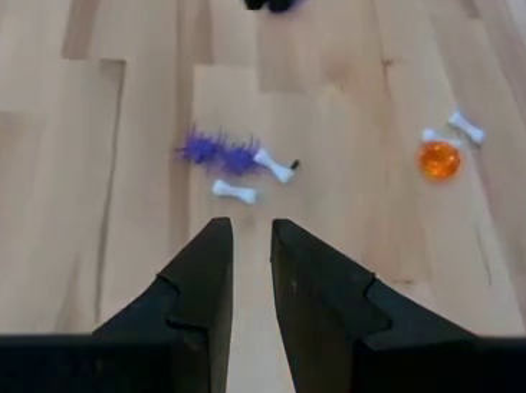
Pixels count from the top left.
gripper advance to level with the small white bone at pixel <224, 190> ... 146 millimeters
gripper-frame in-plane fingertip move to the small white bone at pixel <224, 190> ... left 3 millimeters / down 52 millimeters
